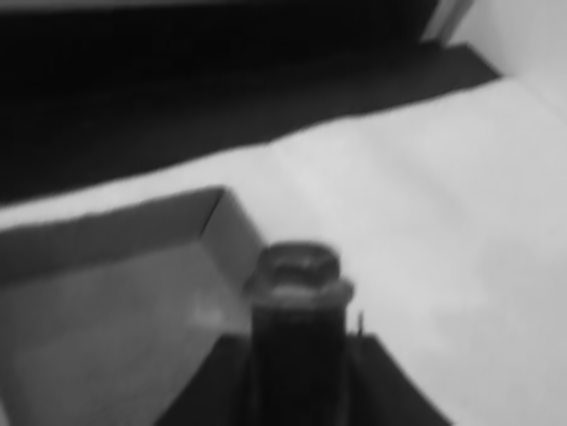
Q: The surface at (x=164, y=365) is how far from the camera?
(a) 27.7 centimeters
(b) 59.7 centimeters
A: (a)
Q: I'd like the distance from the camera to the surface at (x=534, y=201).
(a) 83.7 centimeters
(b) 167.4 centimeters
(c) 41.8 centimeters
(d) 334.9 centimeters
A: (c)
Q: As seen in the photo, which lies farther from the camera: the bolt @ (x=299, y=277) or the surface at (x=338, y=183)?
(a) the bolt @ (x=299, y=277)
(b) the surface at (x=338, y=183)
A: (b)
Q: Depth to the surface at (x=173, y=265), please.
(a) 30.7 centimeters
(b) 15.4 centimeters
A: (a)
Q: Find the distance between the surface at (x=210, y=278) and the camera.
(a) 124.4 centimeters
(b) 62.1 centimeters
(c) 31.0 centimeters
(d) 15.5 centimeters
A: (c)
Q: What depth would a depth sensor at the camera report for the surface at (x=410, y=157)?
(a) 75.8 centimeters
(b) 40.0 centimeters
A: (b)
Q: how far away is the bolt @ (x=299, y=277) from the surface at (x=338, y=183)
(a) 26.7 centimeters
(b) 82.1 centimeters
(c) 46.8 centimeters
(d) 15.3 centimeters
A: (a)
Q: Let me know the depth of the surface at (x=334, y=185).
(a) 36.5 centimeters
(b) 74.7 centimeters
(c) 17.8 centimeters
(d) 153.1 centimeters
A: (a)
